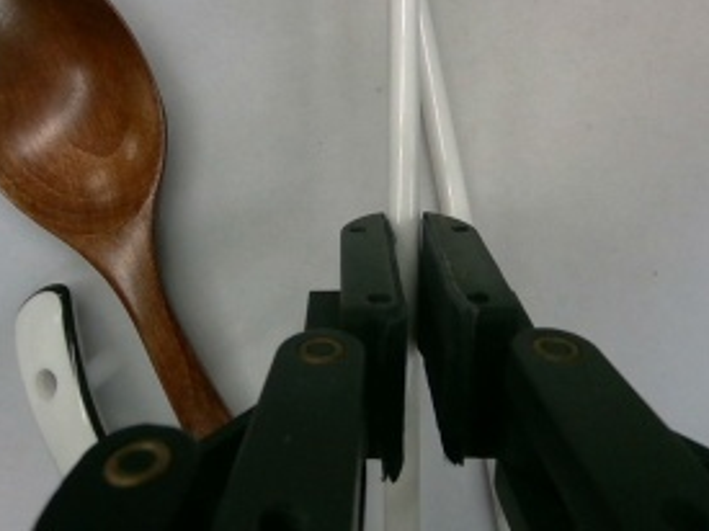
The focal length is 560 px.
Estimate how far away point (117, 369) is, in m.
0.129
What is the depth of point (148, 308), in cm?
11.8
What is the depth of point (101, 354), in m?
0.129
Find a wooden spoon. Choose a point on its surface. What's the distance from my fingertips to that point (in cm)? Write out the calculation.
Where the fingertips would meet: at (405, 259), depth ≈ 11.4 cm
Wooden spoon: at (50, 86), depth ≈ 11.9 cm
Ahead = object depth − fingertip depth = 11.9 − 11.4 = 0.5 cm
Right of the fingertips ≈ -7.5 cm
Down from the fingertips ≈ -3.6 cm
Straight-line distance = √(ahead² + right² + down²) = √(0.5² + (-7.5)² + (-3.6)²) = 8.3 cm
